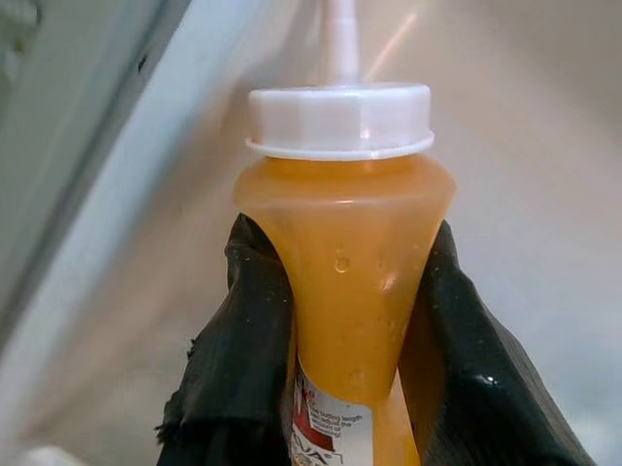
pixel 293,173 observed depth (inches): 2.7
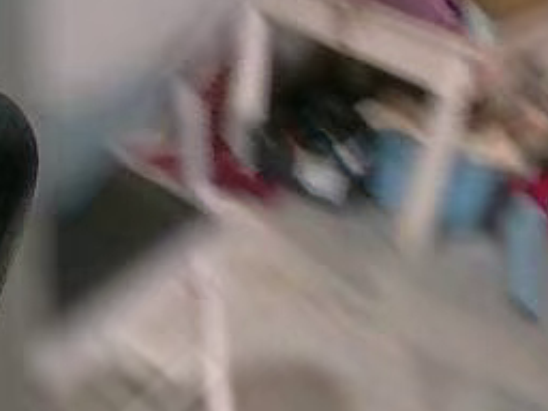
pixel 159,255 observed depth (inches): 31.7
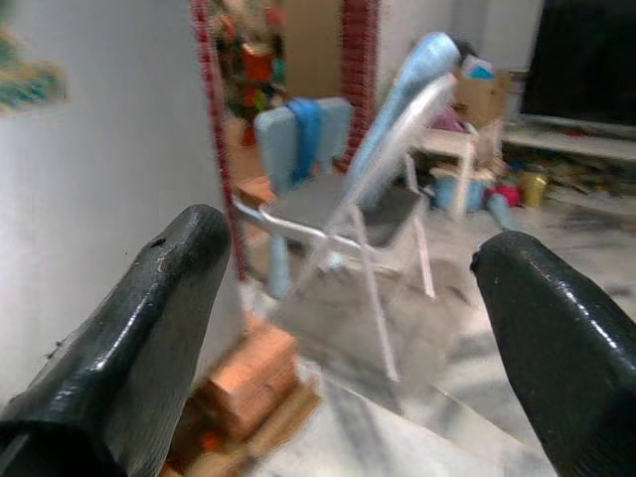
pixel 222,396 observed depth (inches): 34.0
